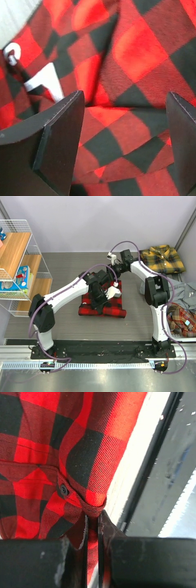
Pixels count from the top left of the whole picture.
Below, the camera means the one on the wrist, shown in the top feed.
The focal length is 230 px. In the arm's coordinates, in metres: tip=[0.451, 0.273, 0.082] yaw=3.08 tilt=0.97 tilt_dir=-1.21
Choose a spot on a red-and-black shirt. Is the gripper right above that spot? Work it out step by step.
Red-and-black shirt: at (162, 29)
Going straight down, the gripper lands at: (153, 90)
Gap right in the picture ≈ 0.007 m
Gap up in the picture ≈ 0.051 m
Picture right, in the arm's axes = (cos(yaw), sin(yaw)) = (cos(3.08), sin(3.08)) = (-0.998, 0.062)
Picture up, in the arm's axes = (-sin(yaw), cos(yaw)) = (-0.062, -0.998)
Move = gap right × picture right + gap up × picture up = 0.007 × (-0.998, 0.062) + 0.051 × (-0.062, -0.998) = (-0.010, -0.050) m
Target = tip + move = (0.451, 0.273) + (-0.010, -0.050) = (0.441, 0.223) m
Distance to move = √((-0.010)² + (-0.050)²) = 0.051 m
Lined up (within 0.02 m)? 0.051 ≥ 0.02, so no
